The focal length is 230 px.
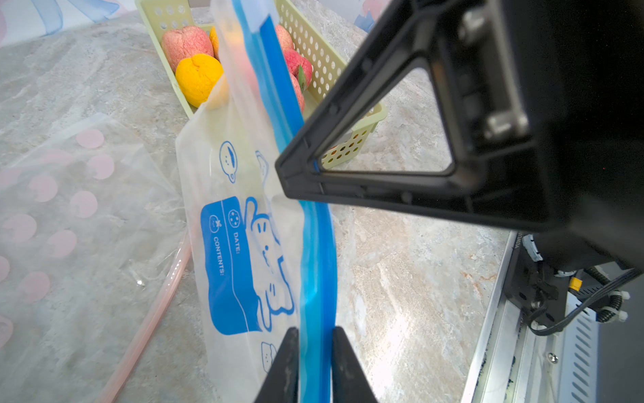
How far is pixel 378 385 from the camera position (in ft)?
0.71

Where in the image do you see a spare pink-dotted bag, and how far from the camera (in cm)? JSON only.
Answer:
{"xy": [65, 210], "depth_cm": 22.1}

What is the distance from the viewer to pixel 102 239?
223 mm

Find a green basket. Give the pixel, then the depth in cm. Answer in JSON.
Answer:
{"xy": [326, 62], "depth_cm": 33.5}

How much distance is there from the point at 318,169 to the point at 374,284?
21.4 centimetres

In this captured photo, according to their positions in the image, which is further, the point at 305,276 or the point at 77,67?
the point at 77,67

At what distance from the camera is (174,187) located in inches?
10.54

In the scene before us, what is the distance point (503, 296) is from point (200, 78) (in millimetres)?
458

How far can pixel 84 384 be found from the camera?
17.4cm

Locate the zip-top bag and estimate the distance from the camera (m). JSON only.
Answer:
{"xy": [241, 217], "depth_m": 0.161}

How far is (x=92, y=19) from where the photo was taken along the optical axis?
0.39 meters

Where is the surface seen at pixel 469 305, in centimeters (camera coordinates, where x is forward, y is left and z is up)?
(27.6, -17.6, -11.6)

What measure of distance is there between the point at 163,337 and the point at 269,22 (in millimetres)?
243

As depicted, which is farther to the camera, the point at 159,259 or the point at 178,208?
the point at 178,208

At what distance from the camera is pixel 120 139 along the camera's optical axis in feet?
0.91

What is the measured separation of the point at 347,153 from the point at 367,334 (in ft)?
0.69

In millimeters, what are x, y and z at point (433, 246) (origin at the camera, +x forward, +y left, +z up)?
(304, -146, -56)

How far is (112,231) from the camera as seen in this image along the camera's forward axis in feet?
0.75

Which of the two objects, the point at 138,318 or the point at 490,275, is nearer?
the point at 138,318

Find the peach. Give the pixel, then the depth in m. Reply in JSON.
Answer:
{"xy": [184, 41], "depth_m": 0.306}

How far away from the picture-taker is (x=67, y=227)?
0.709ft
